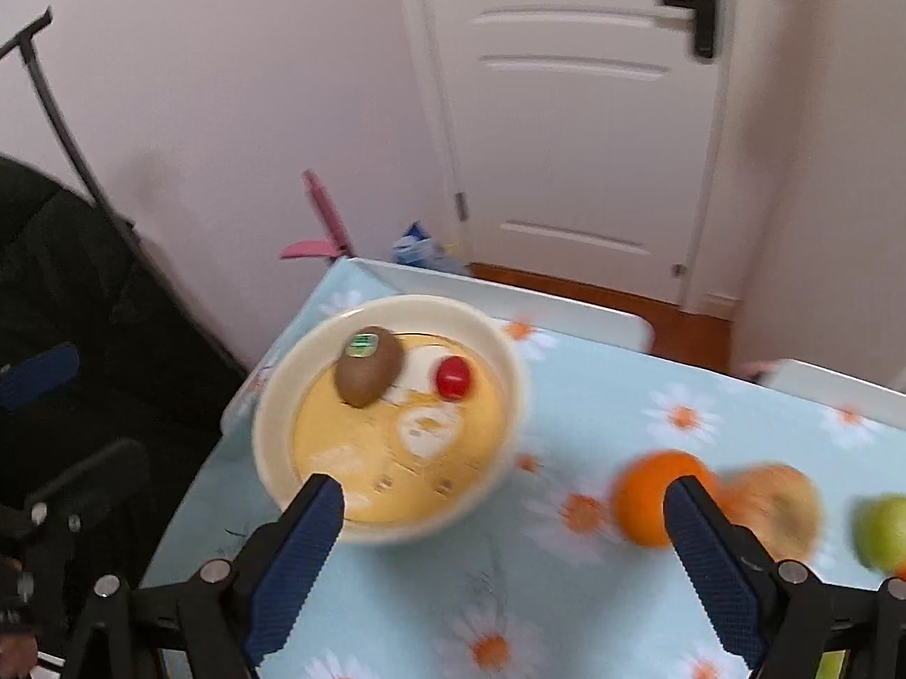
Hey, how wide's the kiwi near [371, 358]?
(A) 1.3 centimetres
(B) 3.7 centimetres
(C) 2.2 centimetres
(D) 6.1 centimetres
D
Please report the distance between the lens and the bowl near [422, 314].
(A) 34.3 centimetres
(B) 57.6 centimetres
A
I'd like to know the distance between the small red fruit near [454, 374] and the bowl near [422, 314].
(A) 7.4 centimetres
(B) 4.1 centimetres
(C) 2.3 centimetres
A
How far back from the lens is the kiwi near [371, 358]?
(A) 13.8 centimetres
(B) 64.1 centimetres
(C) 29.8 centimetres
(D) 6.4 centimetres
C
